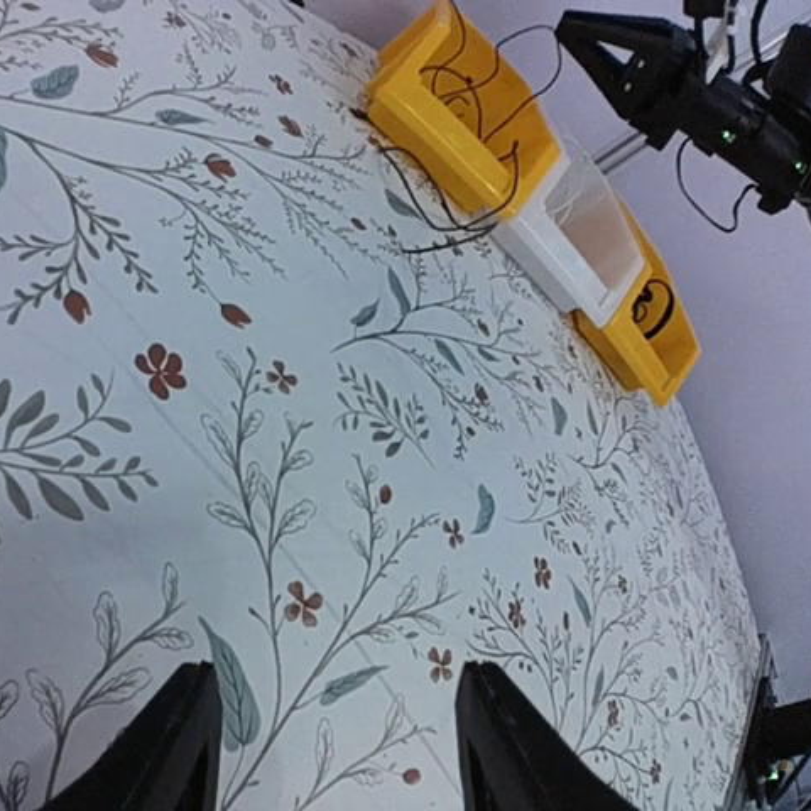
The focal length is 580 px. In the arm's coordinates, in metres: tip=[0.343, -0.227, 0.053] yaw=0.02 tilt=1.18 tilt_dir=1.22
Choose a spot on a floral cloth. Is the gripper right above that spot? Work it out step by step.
Floral cloth: at (149, 413)
Where the gripper would land: (198, 696)
Offset right in the image: about -0.025 m
Offset up in the image: about 0.074 m
Image right, in the arm's axes = (cos(yaw), sin(yaw)) = (cos(0.02), sin(0.02)) = (1.000, 0.020)
Image up, in the arm's axes = (-sin(yaw), cos(yaw)) = (-0.020, 1.000)
Move = offset right * image right + offset up * image up = -0.025 * (1.000, 0.020) + 0.074 * (-0.020, 1.000) = (-0.026, 0.073) m
Target = tip + move = (0.343, -0.227) + (-0.026, 0.073) = (0.317, -0.154) m
Length of the move = sqrt((-0.026)^2 + 0.073^2) = 0.077 m
Lined up (within 0.02 m)? 0.077 >= 0.02, so no
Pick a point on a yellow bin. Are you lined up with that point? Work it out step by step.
Yellow bin: at (644, 342)
Where the gripper would land: (198, 696)
Offset right in the image: about 0.336 m
Offset up in the image: about 0.267 m
Image right, in the arm's axes = (cos(yaw), sin(yaw)) = (cos(0.02), sin(0.02)) = (1.000, 0.020)
Image up, in the arm's axes = (-sin(yaw), cos(yaw)) = (-0.020, 1.000)
Move = offset right * image right + offset up * image up = 0.336 * (1.000, 0.020) + 0.267 * (-0.020, 1.000) = (0.331, 0.274) m
Target = tip + move = (0.343, -0.227) + (0.331, 0.274) = (0.674, 0.047) m
Length of the move = sqrt(0.331^2 + 0.274^2) = 0.430 m
Lined up (within 0.02 m)? 0.430 >= 0.02, so no
